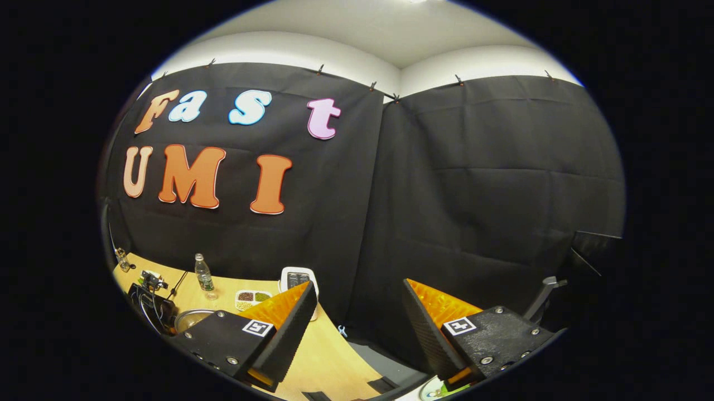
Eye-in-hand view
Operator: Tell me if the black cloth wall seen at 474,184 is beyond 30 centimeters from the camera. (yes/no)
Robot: Yes.
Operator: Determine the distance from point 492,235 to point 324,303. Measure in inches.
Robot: Approximately 39.0 inches.
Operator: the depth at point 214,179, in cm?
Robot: Around 55.0 centimeters.
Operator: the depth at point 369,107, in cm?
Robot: The camera is 92.2 centimeters from point 369,107.
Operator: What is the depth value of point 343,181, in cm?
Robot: Approximately 88.9 centimeters.
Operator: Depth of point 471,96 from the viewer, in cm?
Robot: Estimated at 56.1 centimeters.
